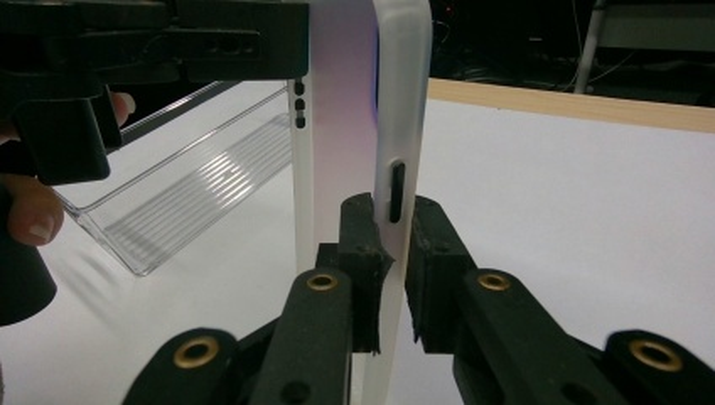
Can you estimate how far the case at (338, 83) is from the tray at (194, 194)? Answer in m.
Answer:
0.28 metres
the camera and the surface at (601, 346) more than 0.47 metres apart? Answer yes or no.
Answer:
no
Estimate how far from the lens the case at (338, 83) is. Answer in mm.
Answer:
132 millimetres
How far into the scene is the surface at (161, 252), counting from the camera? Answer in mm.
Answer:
305 millimetres
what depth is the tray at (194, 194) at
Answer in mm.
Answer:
362 millimetres
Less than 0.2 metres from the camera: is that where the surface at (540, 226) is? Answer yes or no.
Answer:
no
